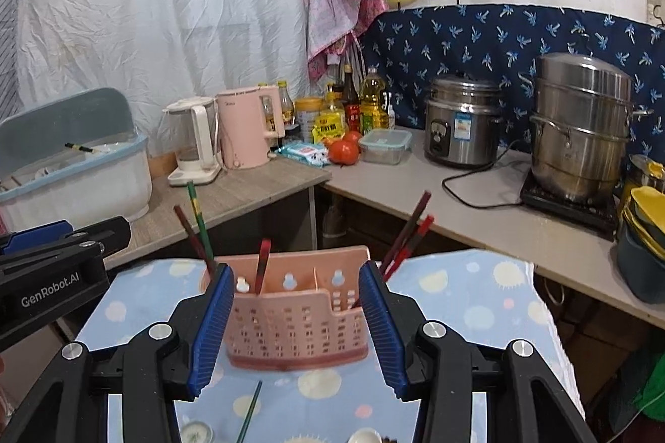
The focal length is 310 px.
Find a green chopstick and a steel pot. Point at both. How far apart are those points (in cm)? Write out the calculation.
Green chopstick: pixel (192, 190), depth ≈ 34.8 cm
Steel pot: pixel (463, 109), depth ≈ 75.6 cm
Gap in the image plane ≈ 62.8 cm
Depth gap = 75.6 - 34.8 = 40.8 cm
Total distance = √(gap in the image plane² + depth gap²) = √(62.8² + 40.8²) = 74.9 cm
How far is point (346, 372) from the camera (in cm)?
34.8
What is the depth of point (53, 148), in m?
0.627
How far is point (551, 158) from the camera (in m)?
0.534
